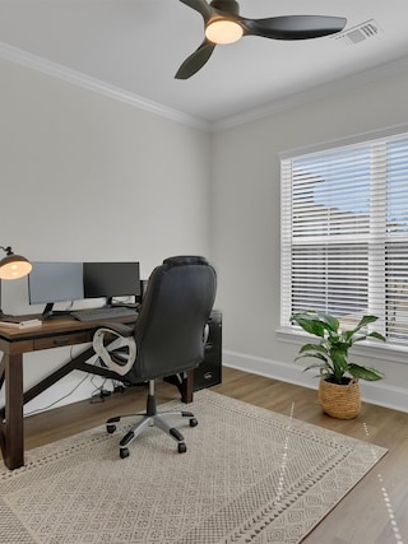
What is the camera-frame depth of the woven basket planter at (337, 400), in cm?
265.8
